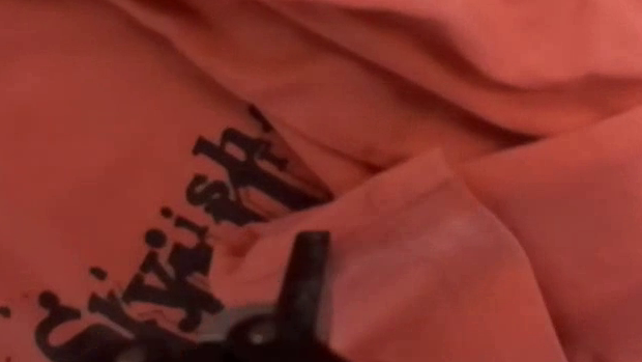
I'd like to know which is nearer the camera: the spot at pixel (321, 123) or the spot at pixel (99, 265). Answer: The spot at pixel (321, 123).
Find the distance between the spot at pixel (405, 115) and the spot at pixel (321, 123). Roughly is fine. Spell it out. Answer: Two centimetres.
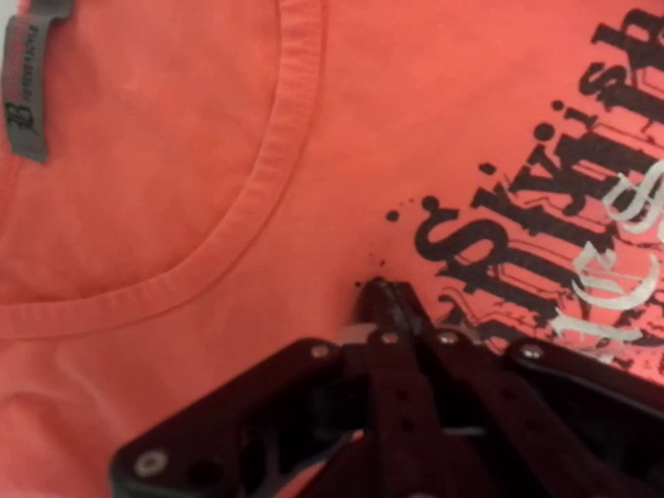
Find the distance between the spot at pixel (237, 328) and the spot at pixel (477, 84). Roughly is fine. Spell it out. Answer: Eleven centimetres.
